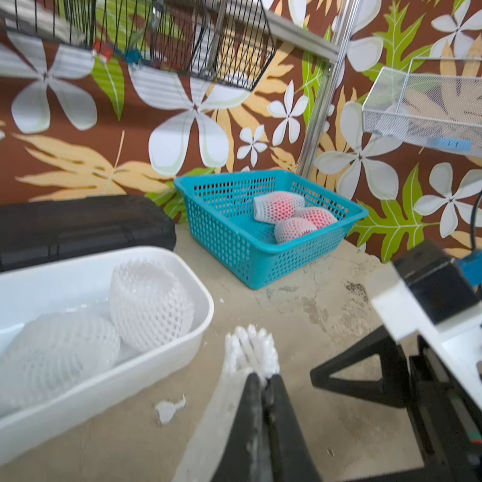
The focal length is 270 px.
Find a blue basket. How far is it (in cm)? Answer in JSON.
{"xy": [237, 238], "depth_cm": 41.5}
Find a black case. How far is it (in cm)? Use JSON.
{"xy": [12, 236], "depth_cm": 32.6}
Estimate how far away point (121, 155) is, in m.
0.478
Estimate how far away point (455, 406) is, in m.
0.148
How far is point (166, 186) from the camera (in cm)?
56.4
